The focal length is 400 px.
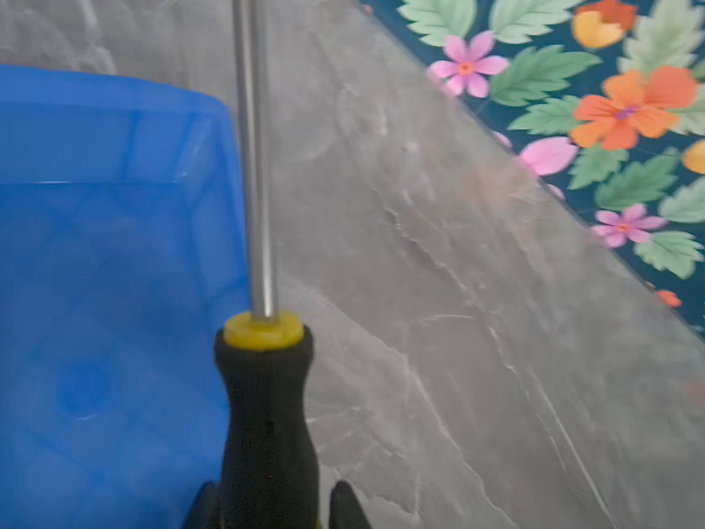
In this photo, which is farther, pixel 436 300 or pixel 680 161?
pixel 680 161

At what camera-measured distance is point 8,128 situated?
0.133 m

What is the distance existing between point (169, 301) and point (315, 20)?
239 millimetres

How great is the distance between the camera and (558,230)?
1.434ft

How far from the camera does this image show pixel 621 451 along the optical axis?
39.2cm

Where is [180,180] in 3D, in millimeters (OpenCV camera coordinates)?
(-93, -42, 203)

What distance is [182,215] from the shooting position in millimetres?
202

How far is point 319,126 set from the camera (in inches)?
11.28

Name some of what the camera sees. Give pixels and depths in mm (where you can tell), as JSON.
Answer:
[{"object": "blue bin", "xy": [7, 99], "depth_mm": 123}, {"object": "screwdriver", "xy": [266, 410]}]

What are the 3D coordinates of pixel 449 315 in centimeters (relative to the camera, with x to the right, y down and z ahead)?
(6.7, 3.6, 31.1)

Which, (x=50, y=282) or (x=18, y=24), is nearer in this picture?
(x=50, y=282)

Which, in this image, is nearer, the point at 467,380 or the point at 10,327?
the point at 10,327

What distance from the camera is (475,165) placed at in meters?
0.386

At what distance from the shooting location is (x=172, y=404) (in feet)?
0.574

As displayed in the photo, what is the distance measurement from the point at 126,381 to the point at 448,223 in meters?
0.259

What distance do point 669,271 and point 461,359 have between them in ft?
1.148

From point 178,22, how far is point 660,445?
1.745 feet

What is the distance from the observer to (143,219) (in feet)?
0.623
